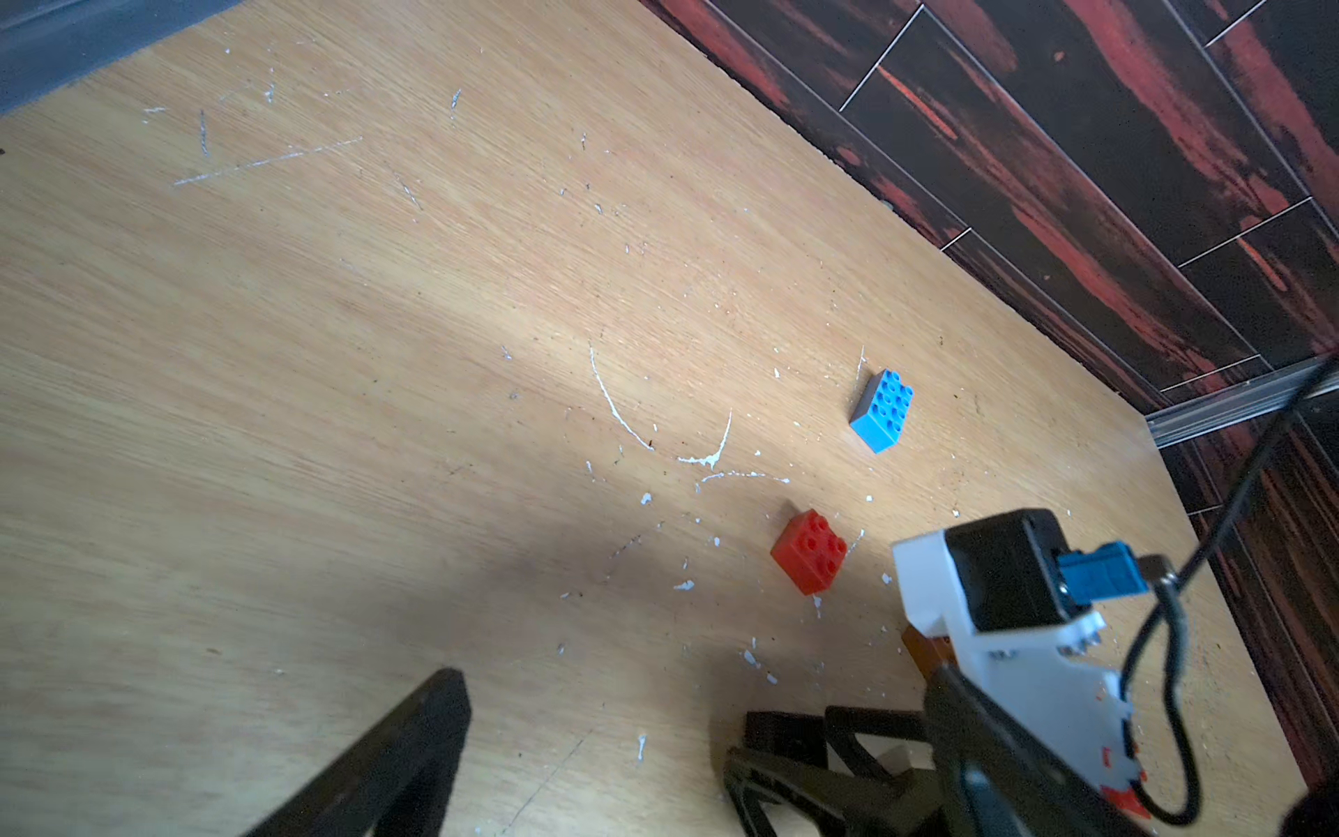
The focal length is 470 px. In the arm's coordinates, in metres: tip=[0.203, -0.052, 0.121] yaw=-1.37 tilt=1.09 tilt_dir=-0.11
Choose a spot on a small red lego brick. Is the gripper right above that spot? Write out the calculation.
Small red lego brick: at (806, 550)
Spot straight below the gripper: (528, 704)
Offset right in the picture ≈ 0.136 m
Offset up in the picture ≈ 0.071 m
Picture right, in the arm's axes = (cos(yaw), sin(yaw)) = (cos(-1.37), sin(-1.37)) = (0.199, -0.980)
Picture up, in the arm's axes = (-sin(yaw), cos(yaw)) = (0.980, 0.199)
Move = offset right * picture right + offset up * picture up = 0.136 * (0.199, -0.980) + 0.071 * (0.980, 0.199) = (0.097, -0.119) m
New position = tip + move = (0.203, -0.052) + (0.097, -0.119) = (0.300, -0.171) m
Length of the move = sqrt(0.097^2 + (-0.119)^2) = 0.154 m
Lined up (within 0.02 m)? 0.154 >= 0.02, so no
